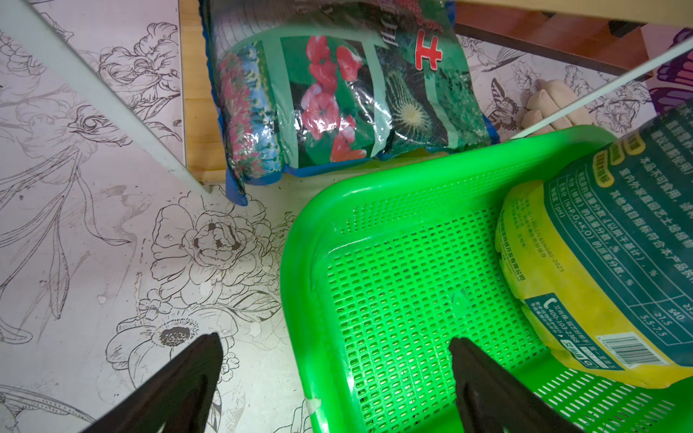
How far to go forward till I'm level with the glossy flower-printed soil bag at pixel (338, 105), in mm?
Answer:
121
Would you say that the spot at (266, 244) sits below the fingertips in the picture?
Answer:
no
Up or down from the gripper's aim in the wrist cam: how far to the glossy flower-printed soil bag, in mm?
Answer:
up: 74
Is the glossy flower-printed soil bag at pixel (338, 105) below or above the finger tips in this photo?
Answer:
above
